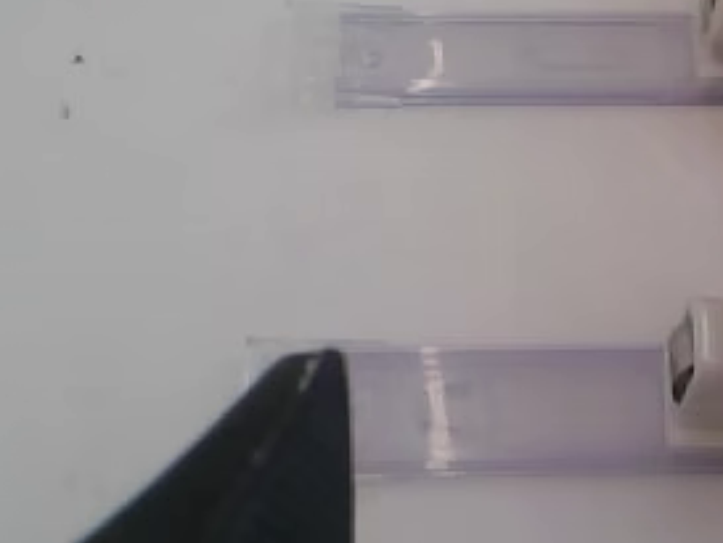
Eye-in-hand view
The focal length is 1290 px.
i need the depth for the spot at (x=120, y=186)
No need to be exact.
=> 37cm.
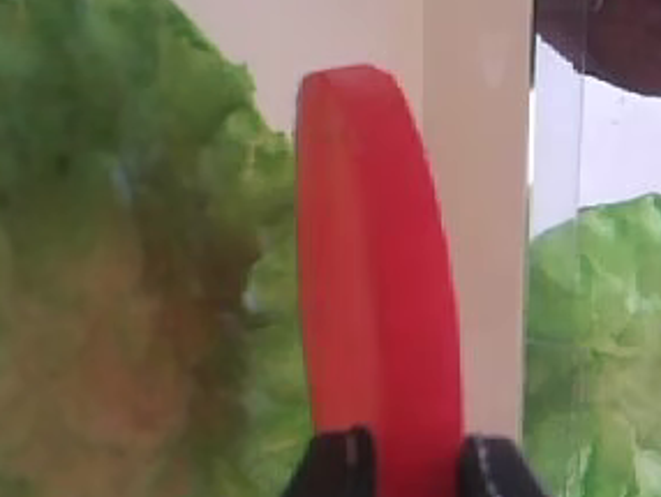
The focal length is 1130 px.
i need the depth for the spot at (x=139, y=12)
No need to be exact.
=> 16cm.
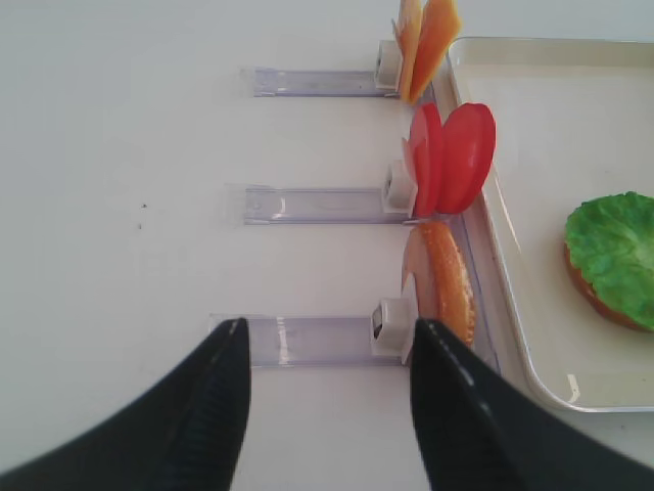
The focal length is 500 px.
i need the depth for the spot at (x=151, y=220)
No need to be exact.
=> 38cm.
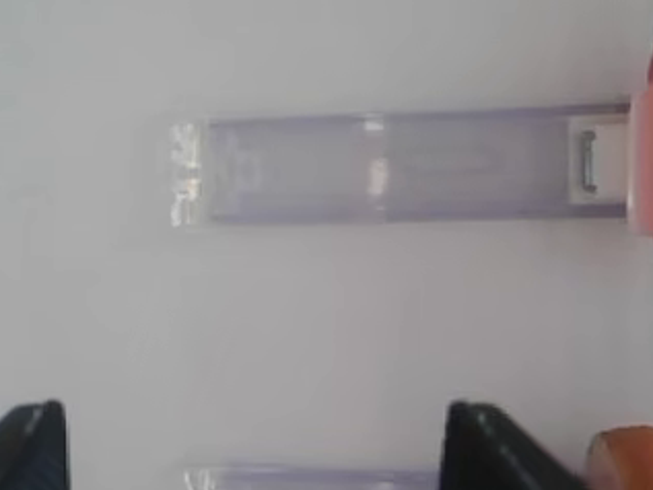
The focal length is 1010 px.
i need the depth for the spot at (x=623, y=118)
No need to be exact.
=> 30cm.
